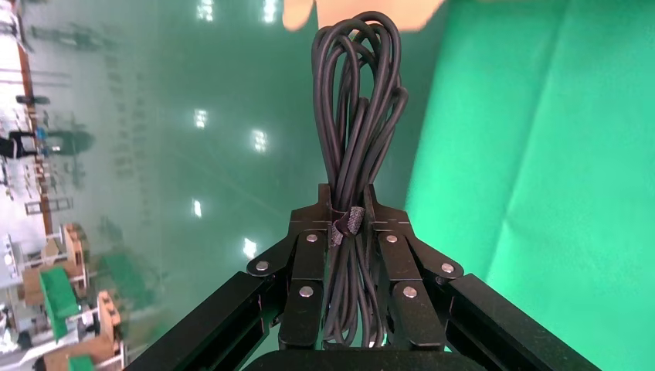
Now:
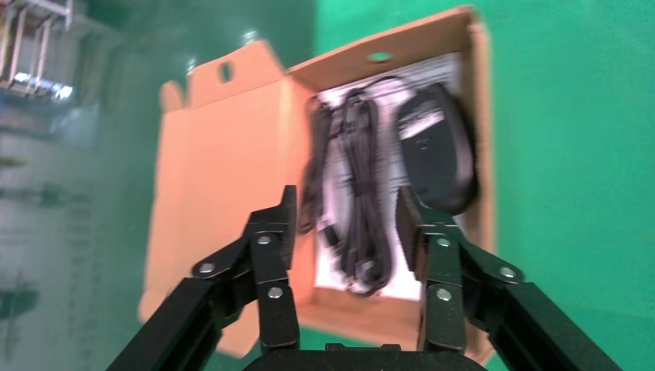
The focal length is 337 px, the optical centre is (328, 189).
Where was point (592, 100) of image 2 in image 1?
out of view
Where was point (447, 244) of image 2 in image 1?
on the gripper
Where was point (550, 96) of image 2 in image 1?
out of view
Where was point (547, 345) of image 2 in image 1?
on the gripper
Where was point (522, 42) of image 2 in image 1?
out of view
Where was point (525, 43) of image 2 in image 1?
out of view
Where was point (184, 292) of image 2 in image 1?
on the gripper
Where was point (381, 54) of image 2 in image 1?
out of view
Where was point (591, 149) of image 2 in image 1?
out of view
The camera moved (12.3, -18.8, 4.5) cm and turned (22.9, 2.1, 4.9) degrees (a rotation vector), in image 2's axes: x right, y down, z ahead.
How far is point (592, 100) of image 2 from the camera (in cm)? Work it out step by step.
Match in image 1: out of view, so can't triangulate
Depth ≈ 20.5 cm
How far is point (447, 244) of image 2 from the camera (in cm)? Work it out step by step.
Match in image 1: it moves with the camera, so can't triangulate
Depth ≈ 11.4 cm
